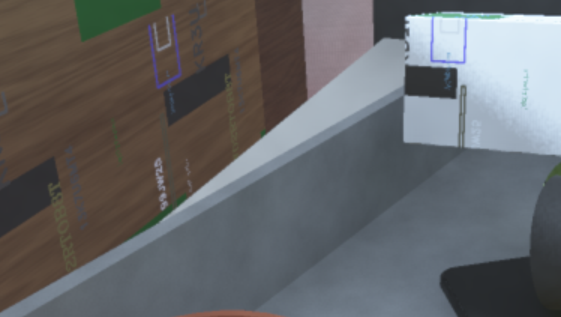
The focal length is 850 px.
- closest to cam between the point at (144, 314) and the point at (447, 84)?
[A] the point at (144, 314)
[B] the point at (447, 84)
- [A]
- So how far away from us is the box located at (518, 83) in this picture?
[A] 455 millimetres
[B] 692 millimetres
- [A]
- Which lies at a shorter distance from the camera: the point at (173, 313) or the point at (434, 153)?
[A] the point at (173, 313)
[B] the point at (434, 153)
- [A]
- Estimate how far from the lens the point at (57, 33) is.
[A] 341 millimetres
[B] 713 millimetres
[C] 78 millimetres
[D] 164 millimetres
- [B]
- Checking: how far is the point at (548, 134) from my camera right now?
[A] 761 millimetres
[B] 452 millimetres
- [B]
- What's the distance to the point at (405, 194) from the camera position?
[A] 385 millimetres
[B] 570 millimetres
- [B]
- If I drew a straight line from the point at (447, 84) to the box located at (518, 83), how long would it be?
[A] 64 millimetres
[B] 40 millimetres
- [B]
